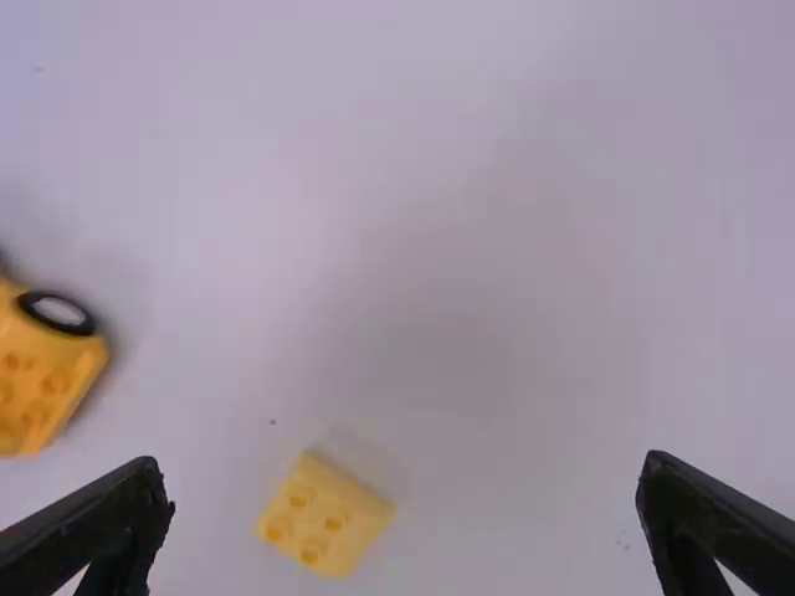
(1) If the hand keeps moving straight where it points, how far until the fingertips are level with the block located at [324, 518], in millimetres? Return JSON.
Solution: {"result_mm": 62}
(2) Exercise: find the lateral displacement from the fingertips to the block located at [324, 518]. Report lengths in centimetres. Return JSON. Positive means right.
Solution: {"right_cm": -3.0}
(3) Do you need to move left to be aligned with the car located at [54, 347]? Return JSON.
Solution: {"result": true}
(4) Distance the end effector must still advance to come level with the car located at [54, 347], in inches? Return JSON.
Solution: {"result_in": 3.2}
